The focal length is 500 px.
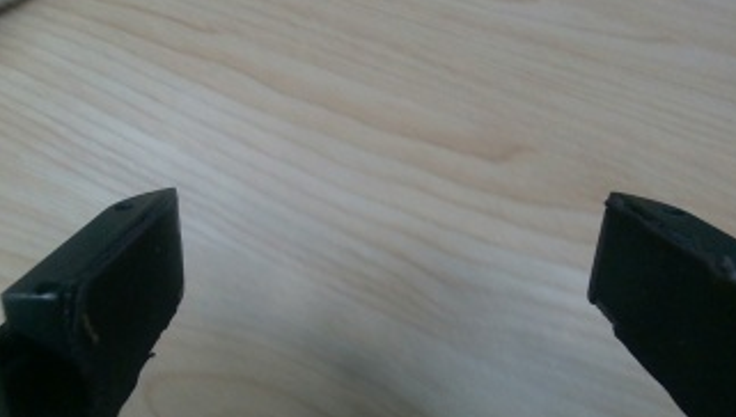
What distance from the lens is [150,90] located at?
0.596ft

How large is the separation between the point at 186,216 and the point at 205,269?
0.020m

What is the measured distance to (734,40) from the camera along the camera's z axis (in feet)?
0.802

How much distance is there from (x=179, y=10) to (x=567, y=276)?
18.5 centimetres

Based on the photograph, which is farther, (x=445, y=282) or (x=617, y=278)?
(x=445, y=282)

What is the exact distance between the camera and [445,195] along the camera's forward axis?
17.4 cm

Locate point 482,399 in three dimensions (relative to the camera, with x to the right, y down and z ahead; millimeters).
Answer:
(31, 52, 140)

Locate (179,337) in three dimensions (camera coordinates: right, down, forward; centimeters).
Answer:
(-5.2, 3.6, 13.7)

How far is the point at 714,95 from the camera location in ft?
0.725

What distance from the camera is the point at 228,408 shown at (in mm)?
129

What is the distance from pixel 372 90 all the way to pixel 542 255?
8.8cm

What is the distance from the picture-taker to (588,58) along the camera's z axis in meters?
0.224

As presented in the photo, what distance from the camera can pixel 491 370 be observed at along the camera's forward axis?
0.474 feet

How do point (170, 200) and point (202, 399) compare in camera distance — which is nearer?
point (170, 200)

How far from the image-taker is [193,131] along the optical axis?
17.4 centimetres

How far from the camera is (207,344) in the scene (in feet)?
0.448

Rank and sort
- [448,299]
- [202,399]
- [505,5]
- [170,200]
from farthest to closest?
[505,5]
[448,299]
[202,399]
[170,200]

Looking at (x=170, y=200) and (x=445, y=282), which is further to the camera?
(x=445, y=282)

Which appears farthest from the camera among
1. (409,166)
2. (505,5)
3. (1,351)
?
(505,5)

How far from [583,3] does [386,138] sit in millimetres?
138

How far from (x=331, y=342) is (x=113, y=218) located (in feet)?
0.262

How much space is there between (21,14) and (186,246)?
0.439 feet

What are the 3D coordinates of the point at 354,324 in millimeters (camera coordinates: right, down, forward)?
(-4, 34, 146)
